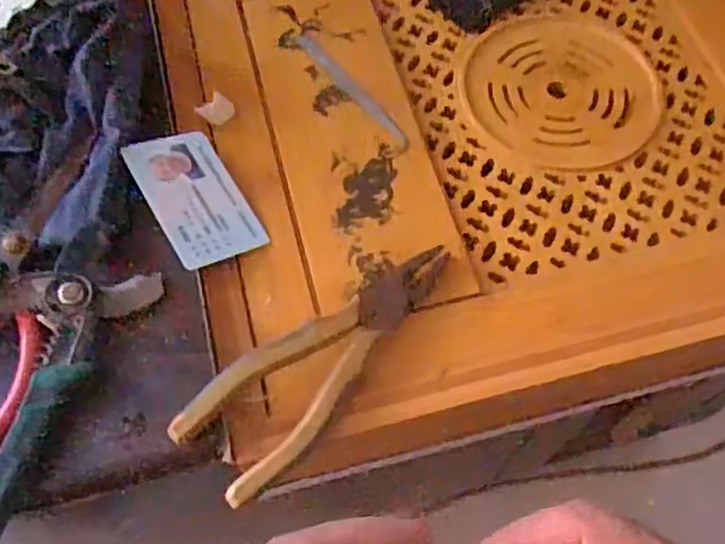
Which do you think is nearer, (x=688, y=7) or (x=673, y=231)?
(x=673, y=231)

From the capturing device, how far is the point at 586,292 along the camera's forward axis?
40.7 cm

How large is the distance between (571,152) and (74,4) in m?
0.314

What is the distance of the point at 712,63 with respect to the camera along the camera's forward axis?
0.477 metres

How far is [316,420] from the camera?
342mm

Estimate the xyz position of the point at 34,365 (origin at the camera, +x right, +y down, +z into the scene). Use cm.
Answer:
(-16.2, 4.6, 34.9)

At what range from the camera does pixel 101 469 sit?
1.119 ft

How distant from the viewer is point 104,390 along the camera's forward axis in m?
0.353

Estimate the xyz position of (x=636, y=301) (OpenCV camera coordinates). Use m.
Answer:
(0.156, 0.017, 0.404)

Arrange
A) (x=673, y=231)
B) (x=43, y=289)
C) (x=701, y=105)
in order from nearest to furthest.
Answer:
(x=43, y=289) < (x=673, y=231) < (x=701, y=105)

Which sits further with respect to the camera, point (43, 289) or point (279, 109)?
point (279, 109)

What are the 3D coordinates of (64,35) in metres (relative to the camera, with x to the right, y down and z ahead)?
(-0.173, -0.138, 0.413)

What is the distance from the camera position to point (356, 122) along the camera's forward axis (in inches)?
17.79

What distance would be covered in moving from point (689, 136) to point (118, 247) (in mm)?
356

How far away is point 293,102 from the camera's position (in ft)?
1.515

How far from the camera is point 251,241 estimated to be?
1.340 feet

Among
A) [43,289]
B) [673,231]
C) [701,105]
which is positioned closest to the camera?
[43,289]

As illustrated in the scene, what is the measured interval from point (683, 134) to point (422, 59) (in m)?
0.177

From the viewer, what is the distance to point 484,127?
45.7 centimetres

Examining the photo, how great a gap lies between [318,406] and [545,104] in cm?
25.7

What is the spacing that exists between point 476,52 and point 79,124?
0.859 feet

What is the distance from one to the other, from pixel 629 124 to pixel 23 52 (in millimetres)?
372

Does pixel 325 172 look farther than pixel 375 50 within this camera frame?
No
